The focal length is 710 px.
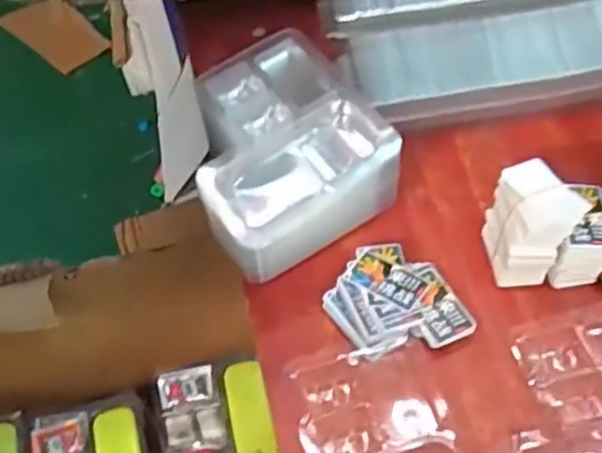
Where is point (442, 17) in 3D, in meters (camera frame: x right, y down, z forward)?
(0.104, -0.154, 0.522)

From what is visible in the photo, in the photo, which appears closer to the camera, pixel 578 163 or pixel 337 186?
pixel 337 186

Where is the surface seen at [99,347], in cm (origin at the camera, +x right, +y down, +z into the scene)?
(-19.9, 12.0, 70.0)

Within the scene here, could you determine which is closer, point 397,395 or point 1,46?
point 397,395

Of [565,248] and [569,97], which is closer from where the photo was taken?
[565,248]

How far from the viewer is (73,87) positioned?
1747mm

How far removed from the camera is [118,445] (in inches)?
26.65

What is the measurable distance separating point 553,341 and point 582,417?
5.1 centimetres

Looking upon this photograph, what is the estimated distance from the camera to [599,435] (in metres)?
0.41

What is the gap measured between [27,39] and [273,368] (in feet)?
5.45

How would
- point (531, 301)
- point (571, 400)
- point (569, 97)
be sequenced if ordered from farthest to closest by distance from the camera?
point (569, 97) > point (531, 301) > point (571, 400)

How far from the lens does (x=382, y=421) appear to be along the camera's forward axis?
0.42 meters

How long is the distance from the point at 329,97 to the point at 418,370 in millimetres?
190

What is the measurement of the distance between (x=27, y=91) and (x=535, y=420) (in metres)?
1.62

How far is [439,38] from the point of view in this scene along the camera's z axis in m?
0.52

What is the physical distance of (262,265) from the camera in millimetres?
469

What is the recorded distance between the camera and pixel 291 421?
42.4 centimetres

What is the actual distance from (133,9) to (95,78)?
249mm

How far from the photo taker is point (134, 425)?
688 mm

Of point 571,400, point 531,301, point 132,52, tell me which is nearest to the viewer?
point 571,400

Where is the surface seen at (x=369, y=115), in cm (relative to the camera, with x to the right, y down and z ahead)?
(4.6, -7.5, 47.9)

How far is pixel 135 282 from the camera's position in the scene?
0.65 m

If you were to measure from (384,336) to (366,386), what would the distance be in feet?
0.11
